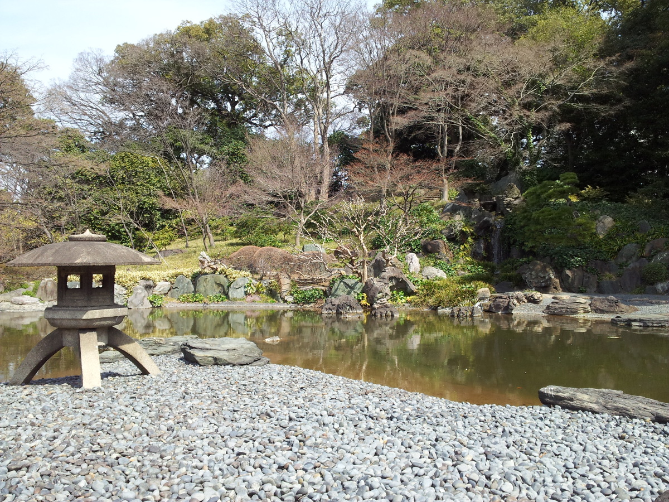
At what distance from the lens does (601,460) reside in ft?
10.4

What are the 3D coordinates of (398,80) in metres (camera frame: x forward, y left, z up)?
(20.64, -2.88, 7.67)

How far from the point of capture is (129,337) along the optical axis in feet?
16.6

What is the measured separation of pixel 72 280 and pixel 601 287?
53.1 feet

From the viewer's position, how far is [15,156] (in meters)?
11.5

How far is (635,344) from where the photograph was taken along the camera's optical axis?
7555 millimetres

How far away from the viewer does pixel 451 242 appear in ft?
52.1

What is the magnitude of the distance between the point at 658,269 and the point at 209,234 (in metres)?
15.1

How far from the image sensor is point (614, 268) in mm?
12820

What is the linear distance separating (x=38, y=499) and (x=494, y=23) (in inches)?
909

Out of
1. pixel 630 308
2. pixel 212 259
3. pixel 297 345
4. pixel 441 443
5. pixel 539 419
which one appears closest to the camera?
pixel 441 443

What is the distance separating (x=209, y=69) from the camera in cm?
2364

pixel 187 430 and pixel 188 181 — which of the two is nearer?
pixel 187 430

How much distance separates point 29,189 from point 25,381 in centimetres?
1307

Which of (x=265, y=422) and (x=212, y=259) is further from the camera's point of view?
(x=212, y=259)

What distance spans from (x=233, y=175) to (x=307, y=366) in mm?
17873

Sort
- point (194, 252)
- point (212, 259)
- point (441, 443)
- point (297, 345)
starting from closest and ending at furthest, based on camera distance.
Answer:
point (441, 443) < point (297, 345) < point (212, 259) < point (194, 252)

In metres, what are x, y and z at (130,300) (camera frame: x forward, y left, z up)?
(13.48, 5.99, -1.45)

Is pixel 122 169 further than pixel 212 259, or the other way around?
pixel 122 169

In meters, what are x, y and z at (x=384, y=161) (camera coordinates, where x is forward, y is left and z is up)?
(18.58, -2.05, 3.63)

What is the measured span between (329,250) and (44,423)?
1352 centimetres

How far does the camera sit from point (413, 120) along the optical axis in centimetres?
1936

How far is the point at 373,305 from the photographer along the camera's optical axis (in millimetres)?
11961
